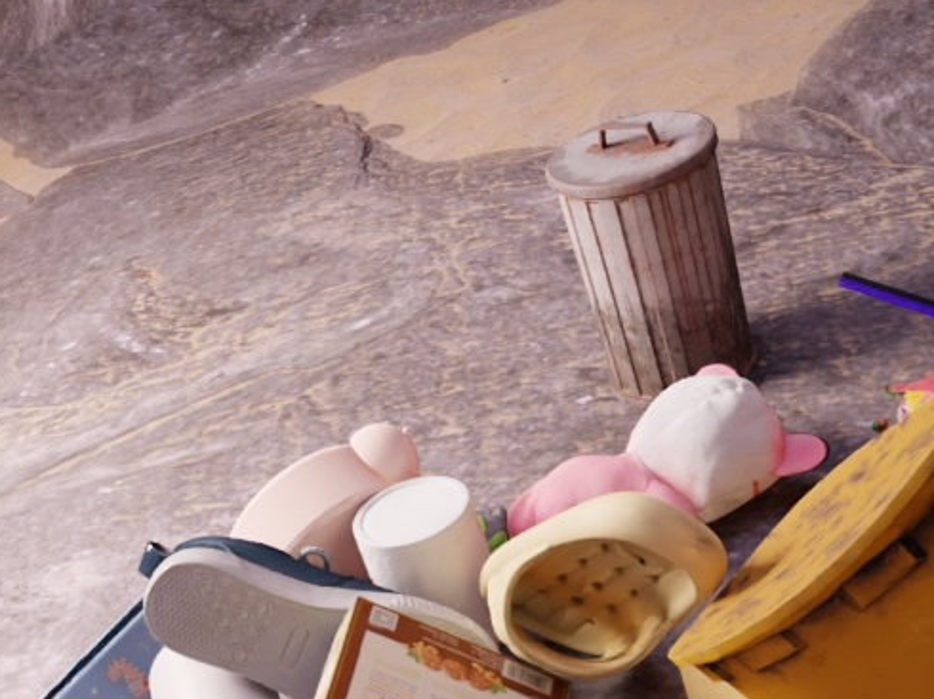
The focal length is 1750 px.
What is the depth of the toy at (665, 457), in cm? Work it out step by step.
Edge pixels: (506, 532), (761, 392)
True size ~ 20.2 cm
Size in the image = sqrt((761 - 506)**2 + (532 - 392)**2) = 291 px
Distance from the camera = focal length * true size / size in the image = 1750 * 20.2 / 291 = 121.5 cm
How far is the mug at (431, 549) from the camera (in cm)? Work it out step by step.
Edge pixels: (372, 496), (492, 642)
True size ~ 12.6 cm
Size in the image = sqrt((492 - 372)**2 + (642 - 496)**2) = 189 px
Distance from the camera = focal length * true size / size in the image = 1750 * 12.6 / 189 = 116.7 cm
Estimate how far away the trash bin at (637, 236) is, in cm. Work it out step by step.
Edge pixels: (622, 117), (692, 375)
True size ~ 20.6 cm
Size in the image = sqrt((692 - 622)**2 + (375 - 117)**2) = 267 px
Distance from the camera = focal length * true size / size in the image = 1750 * 20.6 / 267 = 135.0 cm
